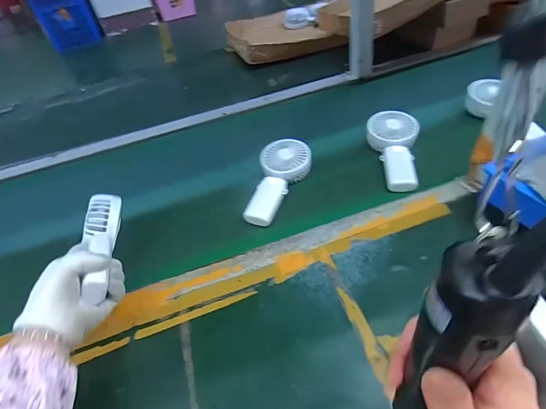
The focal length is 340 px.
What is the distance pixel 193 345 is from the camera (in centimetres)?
42.9

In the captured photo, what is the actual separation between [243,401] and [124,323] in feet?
0.633

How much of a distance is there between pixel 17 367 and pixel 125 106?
32.54 inches

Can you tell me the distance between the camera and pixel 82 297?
39.5cm

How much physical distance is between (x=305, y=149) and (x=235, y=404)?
0.409 metres

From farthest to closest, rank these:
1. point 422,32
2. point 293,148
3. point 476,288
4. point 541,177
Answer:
1. point 422,32
2. point 293,148
3. point 541,177
4. point 476,288

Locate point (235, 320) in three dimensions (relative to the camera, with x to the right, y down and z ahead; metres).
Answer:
(-0.049, 0.151, 0.444)

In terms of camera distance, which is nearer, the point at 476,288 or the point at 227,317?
the point at 476,288

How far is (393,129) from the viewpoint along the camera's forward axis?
63.7 cm

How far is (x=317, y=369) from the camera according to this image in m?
0.399

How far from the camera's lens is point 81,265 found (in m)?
0.386

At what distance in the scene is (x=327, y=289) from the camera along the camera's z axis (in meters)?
0.466

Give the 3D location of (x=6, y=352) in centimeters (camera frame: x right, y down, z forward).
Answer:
(-25.3, 14.1, 32.5)

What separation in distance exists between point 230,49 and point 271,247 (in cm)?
76.0

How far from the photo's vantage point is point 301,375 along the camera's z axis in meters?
0.395

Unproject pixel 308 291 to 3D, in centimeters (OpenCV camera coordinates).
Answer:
(4.8, 11.9, 46.7)

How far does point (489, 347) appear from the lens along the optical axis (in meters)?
0.151

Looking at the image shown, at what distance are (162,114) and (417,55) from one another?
72.7 centimetres

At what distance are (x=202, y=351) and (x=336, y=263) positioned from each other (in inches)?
8.41

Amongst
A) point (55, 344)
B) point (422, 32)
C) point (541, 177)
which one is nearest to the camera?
point (55, 344)

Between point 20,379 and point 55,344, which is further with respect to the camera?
point 55,344

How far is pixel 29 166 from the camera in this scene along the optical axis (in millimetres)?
748
